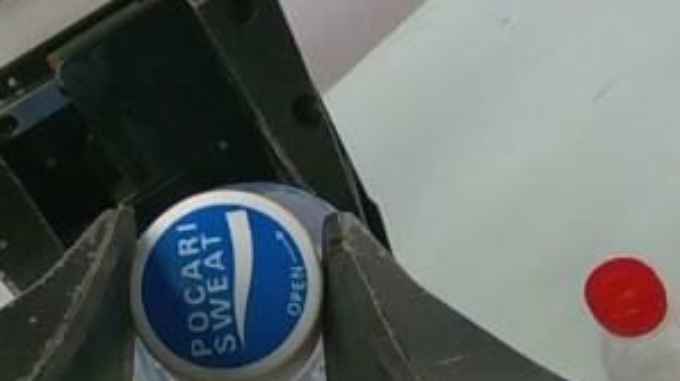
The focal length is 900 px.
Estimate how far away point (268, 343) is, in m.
0.127
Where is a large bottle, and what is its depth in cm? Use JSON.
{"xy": [215, 325], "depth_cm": 12.8}
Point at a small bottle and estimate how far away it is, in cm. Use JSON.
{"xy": [656, 354], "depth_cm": 38.7}
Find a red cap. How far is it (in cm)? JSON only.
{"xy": [626, 297], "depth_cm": 37.3}
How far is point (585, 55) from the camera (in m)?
0.718
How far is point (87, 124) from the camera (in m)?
0.239
